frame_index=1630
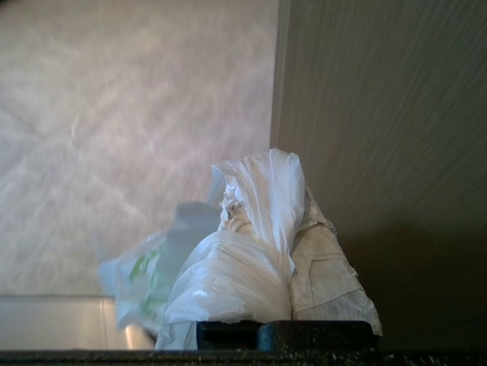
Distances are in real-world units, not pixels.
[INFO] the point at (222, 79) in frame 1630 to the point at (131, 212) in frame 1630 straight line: 0.555 m.
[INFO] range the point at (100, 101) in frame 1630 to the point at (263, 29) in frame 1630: 0.664 m.
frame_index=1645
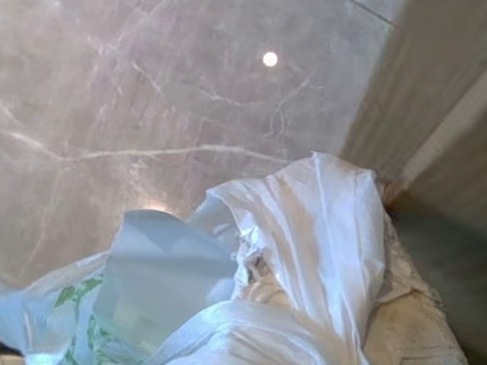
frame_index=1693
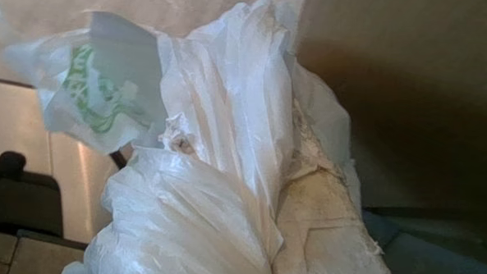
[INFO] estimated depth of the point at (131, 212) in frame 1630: 0.883 m.
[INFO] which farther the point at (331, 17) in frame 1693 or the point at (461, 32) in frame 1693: The point at (331, 17) in frame 1693.
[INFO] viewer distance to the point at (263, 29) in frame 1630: 1.271 m.
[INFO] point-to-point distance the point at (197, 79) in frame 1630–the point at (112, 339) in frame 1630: 0.886 m.
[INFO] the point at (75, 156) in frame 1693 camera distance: 0.564 m.
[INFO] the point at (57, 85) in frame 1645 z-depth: 0.882 m.
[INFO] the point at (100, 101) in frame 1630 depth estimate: 1.100 m.
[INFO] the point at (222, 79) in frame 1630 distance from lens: 1.137 m.
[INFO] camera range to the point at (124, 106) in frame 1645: 0.871 m.
